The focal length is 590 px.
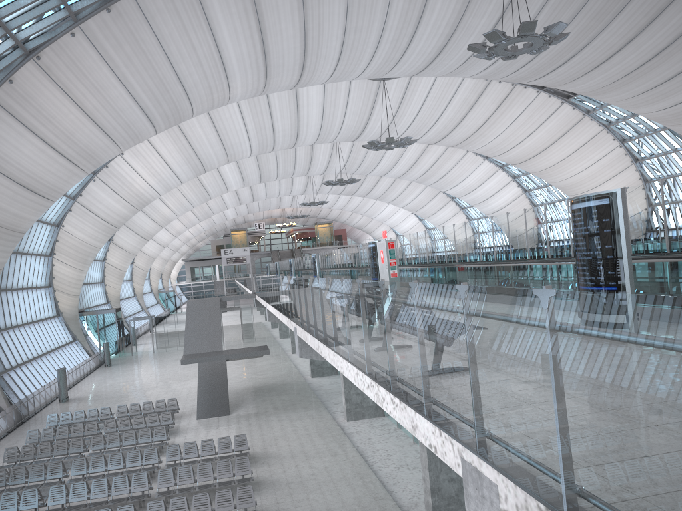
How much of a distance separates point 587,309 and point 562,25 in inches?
905

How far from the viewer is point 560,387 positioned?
264 centimetres

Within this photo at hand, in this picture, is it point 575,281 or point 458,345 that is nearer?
point 458,345

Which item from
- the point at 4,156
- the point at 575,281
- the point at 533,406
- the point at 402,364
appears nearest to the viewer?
the point at 533,406

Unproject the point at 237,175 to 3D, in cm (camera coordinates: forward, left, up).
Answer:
(6353, 1114, 856)

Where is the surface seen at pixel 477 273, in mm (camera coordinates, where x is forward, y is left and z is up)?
(14754, -3402, -441)

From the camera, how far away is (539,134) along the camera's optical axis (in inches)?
1947

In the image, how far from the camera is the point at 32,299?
128 feet

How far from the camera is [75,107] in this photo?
25.2 metres

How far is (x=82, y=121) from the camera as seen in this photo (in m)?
26.0

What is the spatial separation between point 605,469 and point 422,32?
29803mm

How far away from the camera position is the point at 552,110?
47.1 metres

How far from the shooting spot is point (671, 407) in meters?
1.98

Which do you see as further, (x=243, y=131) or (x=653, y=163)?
(x=653, y=163)

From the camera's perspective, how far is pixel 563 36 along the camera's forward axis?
2331cm

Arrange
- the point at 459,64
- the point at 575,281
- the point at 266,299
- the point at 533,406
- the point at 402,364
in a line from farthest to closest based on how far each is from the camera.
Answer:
the point at 459,64
the point at 266,299
the point at 575,281
the point at 402,364
the point at 533,406

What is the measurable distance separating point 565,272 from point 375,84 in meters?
35.1

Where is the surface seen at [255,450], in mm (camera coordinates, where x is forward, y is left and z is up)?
(20514, 2973, -6789)

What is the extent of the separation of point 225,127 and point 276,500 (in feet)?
107

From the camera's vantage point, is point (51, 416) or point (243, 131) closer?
point (51, 416)

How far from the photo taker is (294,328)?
541 inches

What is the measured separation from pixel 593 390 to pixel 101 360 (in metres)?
49.1

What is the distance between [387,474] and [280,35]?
64.1ft
